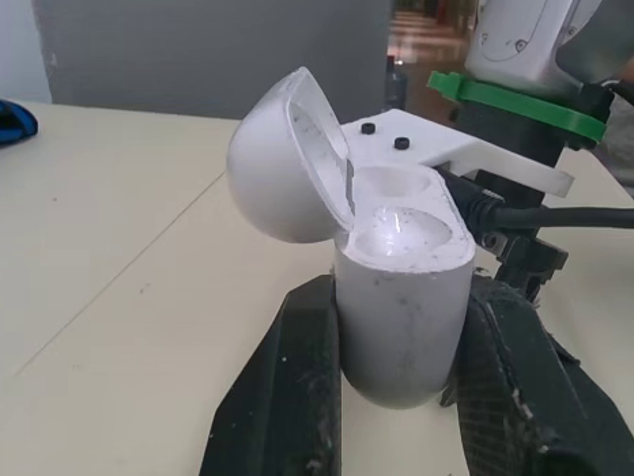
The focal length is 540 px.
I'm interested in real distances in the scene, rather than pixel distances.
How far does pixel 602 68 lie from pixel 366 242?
16.7 cm

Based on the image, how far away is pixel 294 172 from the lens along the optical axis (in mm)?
80

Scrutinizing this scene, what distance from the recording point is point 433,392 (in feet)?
0.264

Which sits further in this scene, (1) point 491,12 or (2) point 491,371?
(1) point 491,12

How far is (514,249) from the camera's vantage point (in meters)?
0.193

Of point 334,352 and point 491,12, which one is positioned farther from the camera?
point 491,12

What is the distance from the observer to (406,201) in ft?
0.289

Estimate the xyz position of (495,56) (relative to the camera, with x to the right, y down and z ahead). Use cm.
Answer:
(6.9, -7.0, 20.4)

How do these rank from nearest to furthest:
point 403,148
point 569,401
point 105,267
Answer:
point 569,401
point 403,148
point 105,267

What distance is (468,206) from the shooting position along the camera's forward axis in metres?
0.185

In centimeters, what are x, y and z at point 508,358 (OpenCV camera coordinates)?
(2.4, 1.5, 6.4)

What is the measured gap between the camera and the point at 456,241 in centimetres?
7.6

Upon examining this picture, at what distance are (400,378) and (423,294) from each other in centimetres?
1.5

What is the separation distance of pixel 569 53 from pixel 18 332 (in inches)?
11.59

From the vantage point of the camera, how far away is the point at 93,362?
0.271 m

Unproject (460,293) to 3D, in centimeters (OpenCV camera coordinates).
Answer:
(2.0, 0.8, 7.3)

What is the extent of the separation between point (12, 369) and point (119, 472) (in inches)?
3.66

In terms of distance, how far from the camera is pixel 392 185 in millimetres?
94

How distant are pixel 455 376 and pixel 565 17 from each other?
0.520 feet

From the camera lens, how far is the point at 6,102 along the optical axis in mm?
571

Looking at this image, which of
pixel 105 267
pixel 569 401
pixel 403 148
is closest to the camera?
pixel 569 401

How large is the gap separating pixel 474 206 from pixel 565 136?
0.051 m

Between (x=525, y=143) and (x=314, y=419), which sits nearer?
(x=314, y=419)
